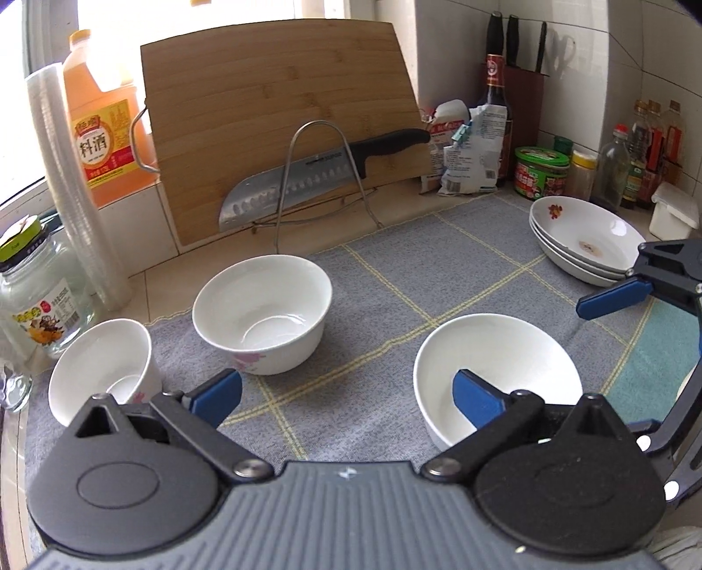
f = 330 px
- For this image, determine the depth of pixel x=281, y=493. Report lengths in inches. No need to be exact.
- Maybe 2 inches.
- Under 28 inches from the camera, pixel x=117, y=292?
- yes
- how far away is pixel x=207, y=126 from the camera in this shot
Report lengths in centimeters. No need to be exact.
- 29 centimeters, roughly.
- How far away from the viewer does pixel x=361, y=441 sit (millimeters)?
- Roughly 202 millimeters.
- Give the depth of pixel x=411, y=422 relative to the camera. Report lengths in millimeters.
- 210 millimeters or so.
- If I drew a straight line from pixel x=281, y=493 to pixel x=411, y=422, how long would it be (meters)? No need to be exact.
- ~0.18 meters
